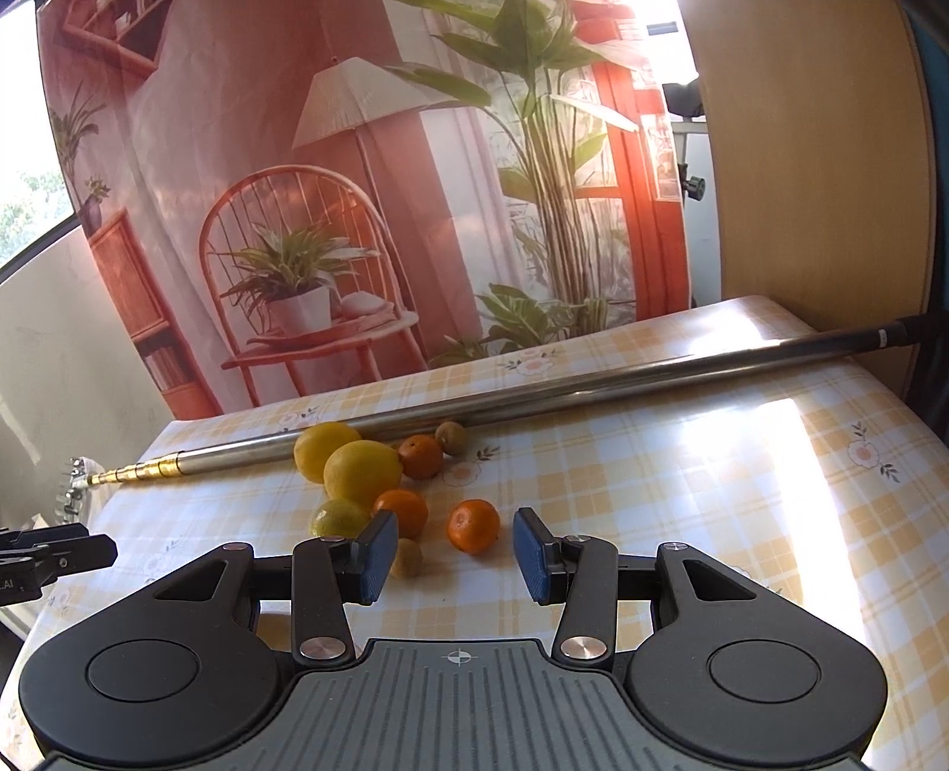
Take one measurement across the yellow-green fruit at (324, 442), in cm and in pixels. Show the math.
Real size ≈ 5.6 cm
Edges: (300, 472), (341, 423)
Size in the image = √((341 − 300)² + (472 − 423)²) = 64 px
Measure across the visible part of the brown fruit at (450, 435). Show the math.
Real size ≈ 3.0 cm
Edges: (443, 423), (463, 454)
Size in the image = √((463 − 443)² + (454 − 423)²) = 37 px
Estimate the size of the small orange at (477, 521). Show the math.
Real size ≈ 3.6 cm
Edges: (453, 545), (493, 506)
Size in the image = √((493 − 453)² + (545 − 506)²) = 56 px
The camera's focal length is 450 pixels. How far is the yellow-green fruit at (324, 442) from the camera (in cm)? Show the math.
Distance from the camera = focal length × real size ÷ size in the image = 450 × 5.6 ÷ 64 = 39.4 cm
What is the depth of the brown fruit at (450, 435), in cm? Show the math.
Distance from the camera = focal length × real size ÷ size in the image = 450 × 3.0 ÷ 37 = 36.5 cm
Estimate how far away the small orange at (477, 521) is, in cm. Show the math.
Distance from the camera = focal length × real size ÷ size in the image = 450 × 3.6 ÷ 56 = 28.9 cm
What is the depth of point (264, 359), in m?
0.89
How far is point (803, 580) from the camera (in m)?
0.18
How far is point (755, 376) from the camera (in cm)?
33.6
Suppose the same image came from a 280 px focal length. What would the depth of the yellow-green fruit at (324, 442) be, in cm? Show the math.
Distance from the camera = focal length × real size ÷ size in the image = 280 × 5.6 ÷ 64 = 24.5 cm
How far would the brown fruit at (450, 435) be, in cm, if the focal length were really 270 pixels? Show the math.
Distance from the camera = focal length × real size ÷ size in the image = 270 × 3.0 ÷ 37 = 21.9 cm
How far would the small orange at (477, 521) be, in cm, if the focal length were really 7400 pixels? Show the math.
Distance from the camera = focal length × real size ÷ size in the image = 7400 × 3.6 ÷ 56 = 475.7 cm
